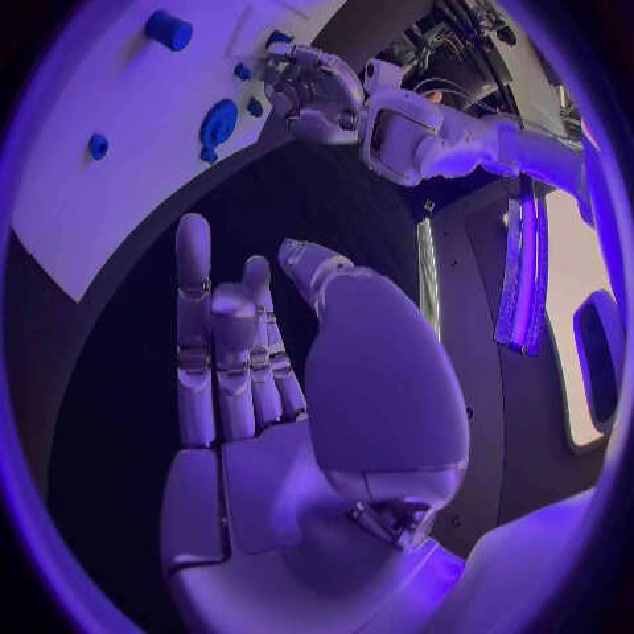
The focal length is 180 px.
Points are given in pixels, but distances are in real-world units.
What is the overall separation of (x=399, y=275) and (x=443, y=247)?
0.903 m

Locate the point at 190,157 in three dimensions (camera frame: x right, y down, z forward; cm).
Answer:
(-16.8, -17.8, 17.7)

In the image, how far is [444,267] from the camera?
5.242 feet

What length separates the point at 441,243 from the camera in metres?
1.751

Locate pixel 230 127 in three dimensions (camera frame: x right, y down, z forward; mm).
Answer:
(-113, -211, 180)

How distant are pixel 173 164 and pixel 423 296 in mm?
2056

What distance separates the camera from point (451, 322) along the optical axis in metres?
1.322

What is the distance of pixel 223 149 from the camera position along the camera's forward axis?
0.770ft

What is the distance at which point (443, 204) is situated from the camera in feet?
6.319

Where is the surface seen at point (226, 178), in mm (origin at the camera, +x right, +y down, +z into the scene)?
(-200, -260, 345)

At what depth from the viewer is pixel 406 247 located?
1.689 m

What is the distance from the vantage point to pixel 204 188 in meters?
0.285

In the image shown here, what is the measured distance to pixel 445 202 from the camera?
1.898m

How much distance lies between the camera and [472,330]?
1.127 meters
